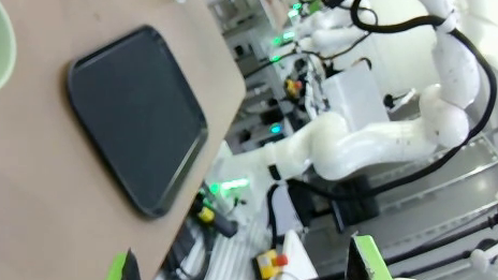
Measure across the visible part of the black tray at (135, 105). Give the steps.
Real size ≈ 25.9 cm
Edge pixels: (104, 47), (178, 187)
Size in the image = √((178 − 104)² + (187 − 47)²) = 158 px
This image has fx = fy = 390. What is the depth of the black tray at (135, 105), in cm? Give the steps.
Depth = focal length × real size / size in the image = 390 × 25.9 / 158 = 63.9 cm
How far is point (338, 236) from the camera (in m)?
3.610
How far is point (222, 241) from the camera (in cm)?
102.6
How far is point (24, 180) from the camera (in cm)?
38.4
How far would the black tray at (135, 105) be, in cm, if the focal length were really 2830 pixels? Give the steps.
Depth = focal length × real size / size in the image = 2830 × 25.9 / 158 = 463.9 cm
